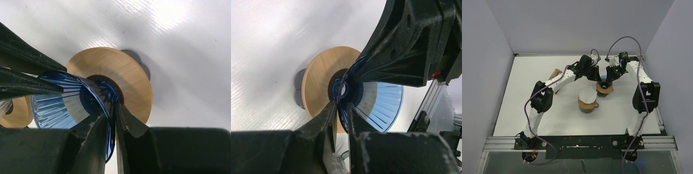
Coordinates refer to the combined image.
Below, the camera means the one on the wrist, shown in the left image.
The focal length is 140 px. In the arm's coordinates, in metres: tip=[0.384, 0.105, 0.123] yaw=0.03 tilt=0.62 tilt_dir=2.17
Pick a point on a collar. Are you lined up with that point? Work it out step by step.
Collar: at (119, 70)
Spot straight below the gripper: (113, 102)
Gap right in the image ≈ 0.001 m
Gap up in the image ≈ 0.031 m
Image right, in the arm's axes = (cos(yaw), sin(yaw)) = (cos(0.03), sin(0.03)) = (1.000, 0.030)
Image up, in the arm's axes = (-sin(yaw), cos(yaw)) = (-0.030, 1.000)
Move = gap right × image right + gap up × image up = 0.001 × (1.000, 0.030) + 0.031 × (-0.030, 1.000) = (0.000, 0.031) m
Goal = tip + move = (0.384, 0.105) + (0.000, 0.031) = (0.384, 0.136) m
Distance to move = √(0.000² + 0.031²) = 0.031 m
Lined up (within 0.02 m)? 0.031 ≥ 0.02, so no
